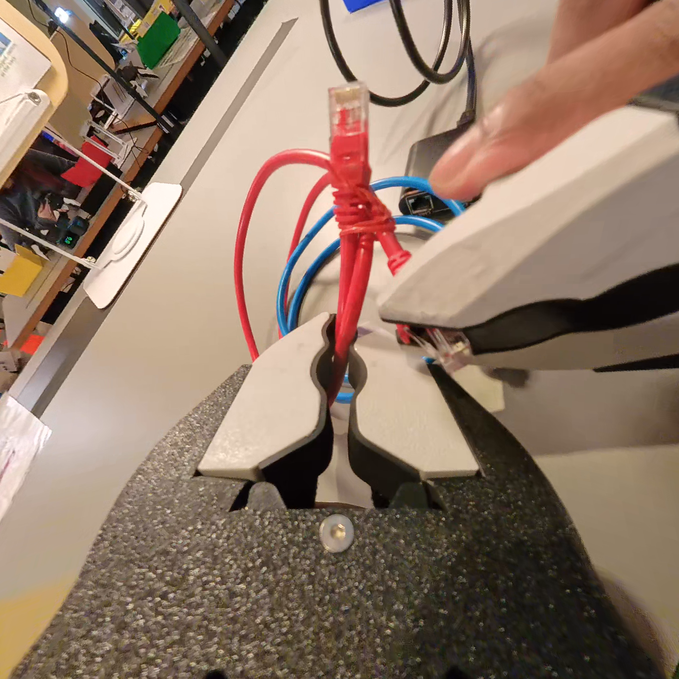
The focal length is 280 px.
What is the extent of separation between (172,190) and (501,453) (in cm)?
55.8

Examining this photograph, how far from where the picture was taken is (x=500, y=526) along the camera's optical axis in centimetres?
5.4

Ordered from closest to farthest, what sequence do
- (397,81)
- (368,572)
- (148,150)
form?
(368,572) → (397,81) → (148,150)

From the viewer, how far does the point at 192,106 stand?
146.7cm

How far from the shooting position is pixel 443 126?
223 millimetres

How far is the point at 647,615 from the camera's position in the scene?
0.317ft

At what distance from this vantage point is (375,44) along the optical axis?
316mm

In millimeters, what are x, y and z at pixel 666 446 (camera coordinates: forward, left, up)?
(108, -124, -41)

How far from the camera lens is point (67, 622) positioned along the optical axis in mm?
43

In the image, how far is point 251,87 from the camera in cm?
45.5

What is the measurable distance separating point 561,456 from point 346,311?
0.113 meters

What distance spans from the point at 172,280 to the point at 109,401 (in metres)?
0.157

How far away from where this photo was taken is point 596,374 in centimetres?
12.6

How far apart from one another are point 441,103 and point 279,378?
0.887ft

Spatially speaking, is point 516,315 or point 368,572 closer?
point 368,572

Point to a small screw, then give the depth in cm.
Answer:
(336, 533), 5.2 cm

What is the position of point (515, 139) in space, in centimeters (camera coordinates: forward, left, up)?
(5.9, -3.7, 4.1)

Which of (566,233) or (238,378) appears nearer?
(566,233)

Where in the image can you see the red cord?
(350, 294)
